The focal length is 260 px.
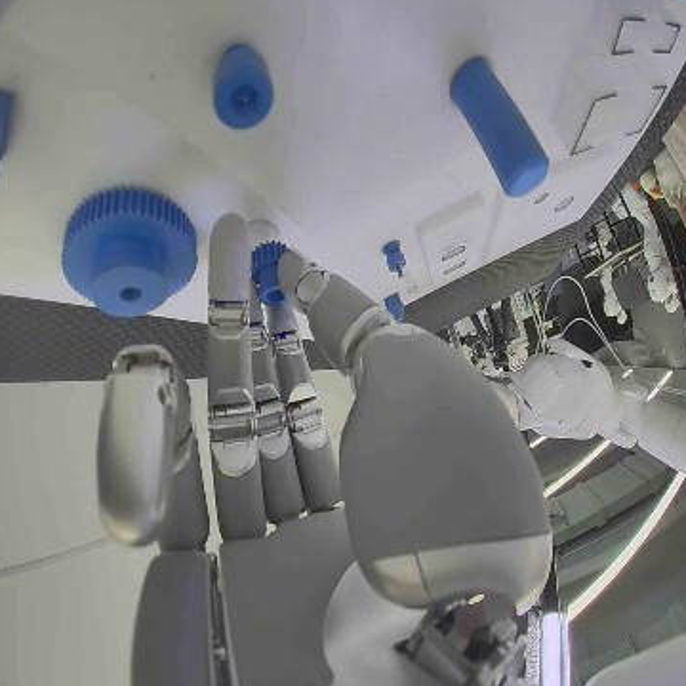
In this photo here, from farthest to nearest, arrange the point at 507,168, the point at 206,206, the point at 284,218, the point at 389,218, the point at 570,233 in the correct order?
the point at 570,233, the point at 389,218, the point at 284,218, the point at 206,206, the point at 507,168

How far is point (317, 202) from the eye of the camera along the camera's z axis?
0.125 m

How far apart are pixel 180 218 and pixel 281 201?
4.6cm

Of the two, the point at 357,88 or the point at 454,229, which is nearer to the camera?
the point at 357,88

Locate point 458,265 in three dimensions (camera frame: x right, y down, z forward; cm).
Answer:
(12.2, -6.7, 25.6)

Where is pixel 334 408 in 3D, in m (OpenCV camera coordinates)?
(-0.050, 0.302, 1.462)

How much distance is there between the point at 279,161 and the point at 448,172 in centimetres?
9.7

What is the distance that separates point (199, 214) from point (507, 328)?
0.856 meters

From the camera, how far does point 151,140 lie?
6.5 centimetres

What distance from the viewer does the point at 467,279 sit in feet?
1.158

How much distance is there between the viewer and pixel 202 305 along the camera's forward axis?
0.569 ft

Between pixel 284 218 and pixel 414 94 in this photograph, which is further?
pixel 284 218

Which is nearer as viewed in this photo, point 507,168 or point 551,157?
point 507,168

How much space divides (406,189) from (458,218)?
5.7 cm

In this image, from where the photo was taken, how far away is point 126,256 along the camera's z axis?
78 mm

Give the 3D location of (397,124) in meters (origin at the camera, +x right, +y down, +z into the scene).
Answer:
(0.021, -0.071, 0.090)

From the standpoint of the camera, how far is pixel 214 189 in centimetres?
9.6

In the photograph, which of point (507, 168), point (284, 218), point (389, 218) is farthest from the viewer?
point (389, 218)

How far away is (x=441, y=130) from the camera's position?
0.094 m

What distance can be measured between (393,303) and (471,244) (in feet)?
0.333

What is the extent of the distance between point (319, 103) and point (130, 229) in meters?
0.079

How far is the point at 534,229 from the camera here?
22.8 centimetres

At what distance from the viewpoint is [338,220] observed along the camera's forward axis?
0.145 m
